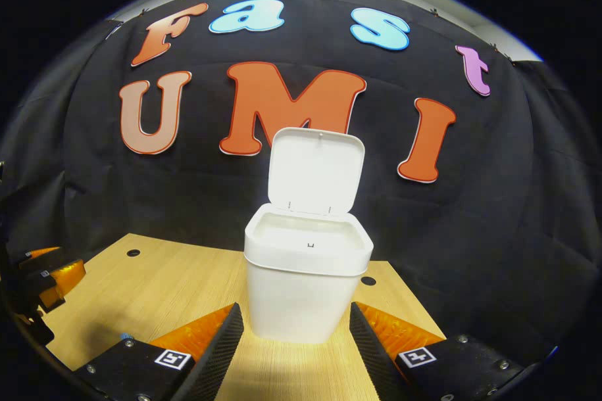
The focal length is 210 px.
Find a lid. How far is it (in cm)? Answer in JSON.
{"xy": [316, 156], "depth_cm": 41.2}
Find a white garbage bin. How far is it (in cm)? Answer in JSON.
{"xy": [307, 240], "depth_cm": 45.6}
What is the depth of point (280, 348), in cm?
36.1
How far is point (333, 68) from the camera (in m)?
0.410
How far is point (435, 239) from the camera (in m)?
0.637
